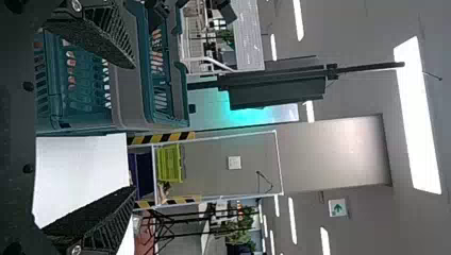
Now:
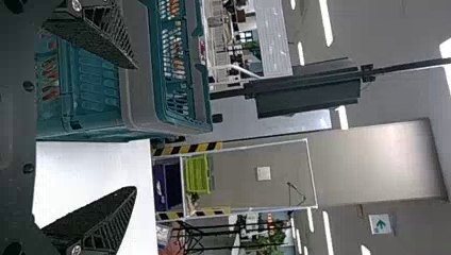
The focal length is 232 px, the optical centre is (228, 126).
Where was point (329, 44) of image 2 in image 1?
[300, 38]
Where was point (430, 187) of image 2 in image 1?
[378, 175]
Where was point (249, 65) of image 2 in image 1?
[222, 54]
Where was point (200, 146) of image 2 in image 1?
[172, 135]
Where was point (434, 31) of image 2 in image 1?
[390, 36]
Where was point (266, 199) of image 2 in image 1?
[236, 187]
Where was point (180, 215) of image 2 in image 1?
[151, 203]
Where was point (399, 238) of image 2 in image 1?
[352, 220]
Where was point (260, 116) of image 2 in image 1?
[232, 108]
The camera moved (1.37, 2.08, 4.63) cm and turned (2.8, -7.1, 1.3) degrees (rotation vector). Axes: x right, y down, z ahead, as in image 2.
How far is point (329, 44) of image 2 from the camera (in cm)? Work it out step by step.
In image 1: (300, 38)
Lens distortion: small
With the camera's turn undone = (300, 38) rotated by (-2.8, 7.1, -1.3) degrees = (329, 45)
Parallax in y = 45 − 44 = 1 px, too small to triangulate
Depth by eye ≈ 436.2 cm
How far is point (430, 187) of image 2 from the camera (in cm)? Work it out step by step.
In image 1: (378, 175)
Lens distortion: small
With the camera's turn undone = (378, 175) rotated by (-2.8, 7.1, -1.3) degrees = (426, 188)
Parallax in x = 426 − 430 = -4 px, too small to triangulate
Depth by eye ≈ 202.0 cm
